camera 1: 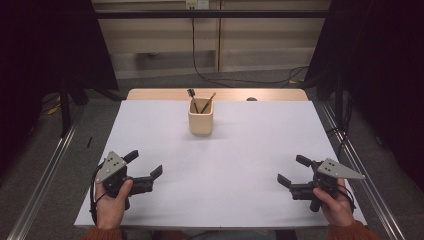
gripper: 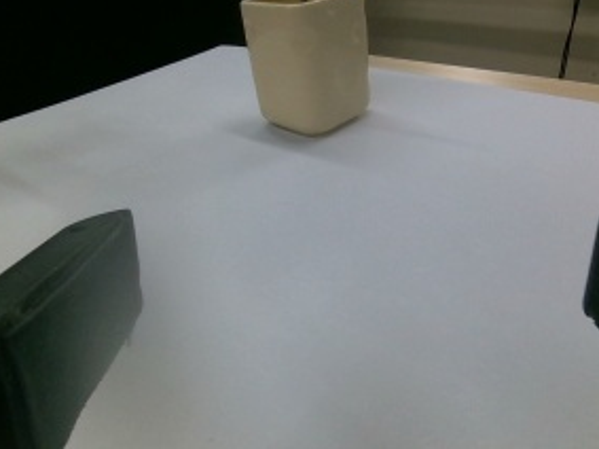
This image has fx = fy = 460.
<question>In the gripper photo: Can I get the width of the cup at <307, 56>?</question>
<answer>9.6cm</answer>
